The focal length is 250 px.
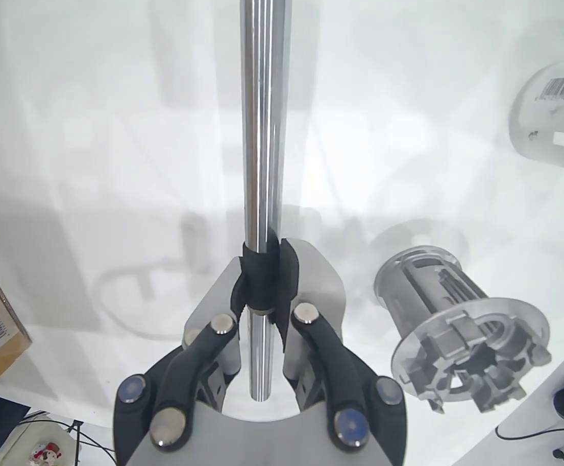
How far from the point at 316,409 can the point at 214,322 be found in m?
0.041

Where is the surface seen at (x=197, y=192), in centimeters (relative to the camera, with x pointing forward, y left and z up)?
(12.8, 4.5, 2.0)

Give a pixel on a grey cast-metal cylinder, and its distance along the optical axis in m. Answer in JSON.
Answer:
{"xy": [462, 325], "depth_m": 0.084}

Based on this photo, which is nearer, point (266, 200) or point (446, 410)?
point (266, 200)

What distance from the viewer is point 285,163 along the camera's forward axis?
0.390 feet

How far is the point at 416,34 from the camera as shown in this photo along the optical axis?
0.094 meters

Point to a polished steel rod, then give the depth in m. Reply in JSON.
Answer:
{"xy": [261, 131], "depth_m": 0.089}

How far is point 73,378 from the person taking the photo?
0.714ft

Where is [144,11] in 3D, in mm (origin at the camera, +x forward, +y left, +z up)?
(95, 56, 90)

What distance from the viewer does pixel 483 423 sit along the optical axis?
19.4 cm

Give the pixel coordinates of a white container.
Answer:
(559, 121)

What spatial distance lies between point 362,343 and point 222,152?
14.9 centimetres

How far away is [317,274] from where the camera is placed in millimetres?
100

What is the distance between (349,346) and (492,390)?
87mm

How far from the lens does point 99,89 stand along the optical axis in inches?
4.29

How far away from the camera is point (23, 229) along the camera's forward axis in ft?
0.479

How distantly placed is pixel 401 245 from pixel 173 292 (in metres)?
0.144

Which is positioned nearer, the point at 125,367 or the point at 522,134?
the point at 522,134

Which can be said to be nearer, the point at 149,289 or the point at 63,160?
the point at 63,160

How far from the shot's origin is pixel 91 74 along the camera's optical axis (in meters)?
0.106
